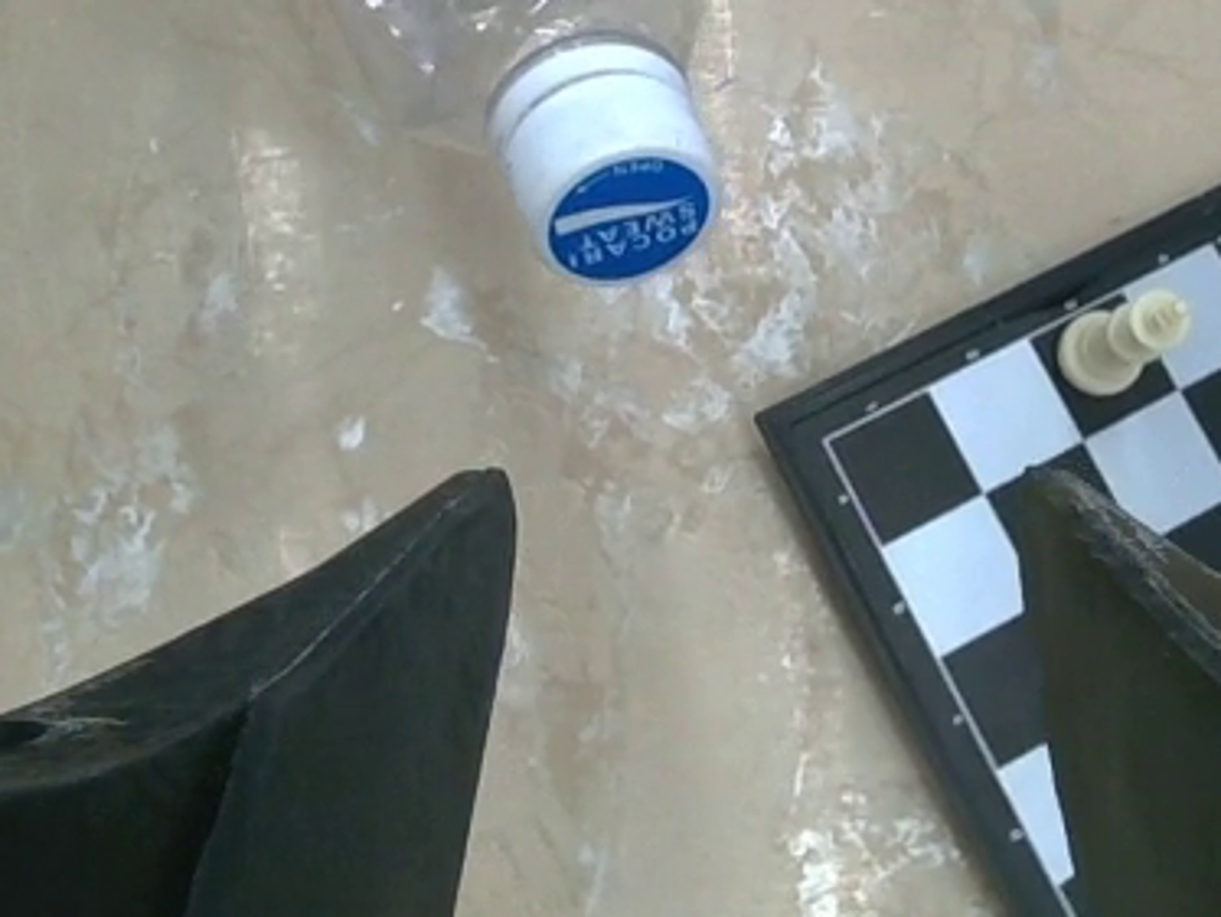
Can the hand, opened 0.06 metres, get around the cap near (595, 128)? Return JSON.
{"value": true}
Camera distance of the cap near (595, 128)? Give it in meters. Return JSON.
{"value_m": 0.179}
